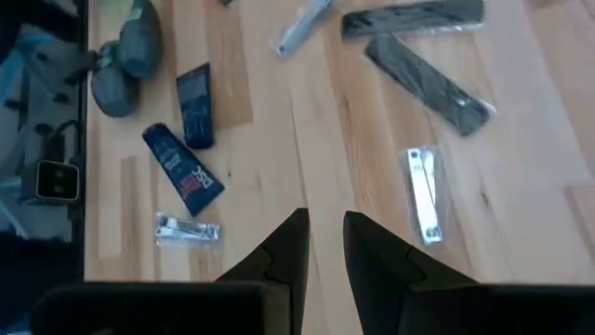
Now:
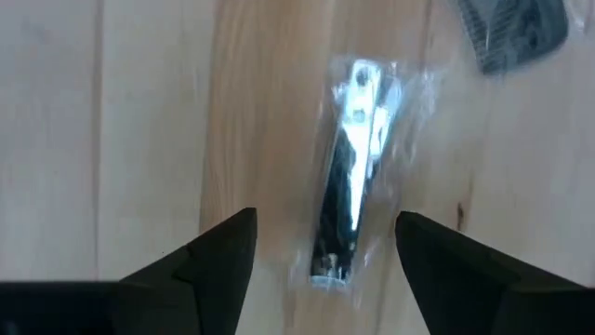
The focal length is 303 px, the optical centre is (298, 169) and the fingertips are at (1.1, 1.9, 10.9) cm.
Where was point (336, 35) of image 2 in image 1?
[396, 143]
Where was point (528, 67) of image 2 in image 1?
[480, 129]
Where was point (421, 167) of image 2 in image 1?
[454, 180]
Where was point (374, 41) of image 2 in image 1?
[412, 139]
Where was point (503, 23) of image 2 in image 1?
[460, 117]
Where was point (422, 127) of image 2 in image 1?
[447, 164]
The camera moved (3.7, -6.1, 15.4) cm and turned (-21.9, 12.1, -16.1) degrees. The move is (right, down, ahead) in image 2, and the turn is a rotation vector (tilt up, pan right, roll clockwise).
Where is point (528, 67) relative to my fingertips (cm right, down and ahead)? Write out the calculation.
Same point in image 1: (480, 129)
Lens distortion: small
Corrected for the turn = (480, 129) rotated by (21.9, -12.1, 16.1) degrees = (434, 57)
Parallax in x = 434 − 528 = -94 px
Pixels from centre = 434 − 298 = 136 px
Depth = (focal length × move right − pixels from centre × move ahead) ÷ parallax = (303 × 3.7 − 136 × 15.4) ÷ (-94) = (1121.1 − 2094.4) ÷ (-94) = -973.3 ÷ (-94) = 10.4 cm
Right of the camera = (x − centre x) × depth ÷ focal length = (528 − 298) × 10.4 ÷ 303 = 7.9 cm
Down from the camera = (y − centre y) × depth ÷ focal length = (67 − 169) × 10.4 ÷ 303 = -3.5 cm
Offset = (right, down, depth) − fingertips = (7.9, -3.5, 10.4) − (1.1, 1.9, 10.9) = (6.8, -5.4, -0.5) cm
Between the fingers? no
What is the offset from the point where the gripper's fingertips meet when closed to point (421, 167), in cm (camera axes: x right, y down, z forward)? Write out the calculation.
Same point in image 1: (454, 180)
Lens distortion: small
Corrected for the turn = (454, 180) rotated by (21.9, -12.1, 16.1) degrees = (391, 99)
Parallax in y = 99 − 167 = -68 px
Pixels from centre = 99 − 169 = -70 px
Depth = (focal length × move down − pixels from centre × move ahead) ÷ parallax = (303 × (-6.1) − (-70) × 15.4) ÷ (-68) = (-1848.3 − (-1078)) ÷ (-68) = -770.3 ÷ (-68) = 11.3 cm
Right of the camera = (x − centre x) × depth ÷ focal length = (421 − 298) × 11.3 ÷ 303 = 4.6 cm
Down from the camera = (y − centre y) × depth ÷ focal length = (167 − 169) × 11.3 ÷ 303 = -0.1 cm
Offset = (right, down, depth) − fingertips = (4.6, -0.1, 11.3) − (1.1, 1.9, 10.9) = (3.5, -2.0, 0.4) cm
Between the fingers? maybe
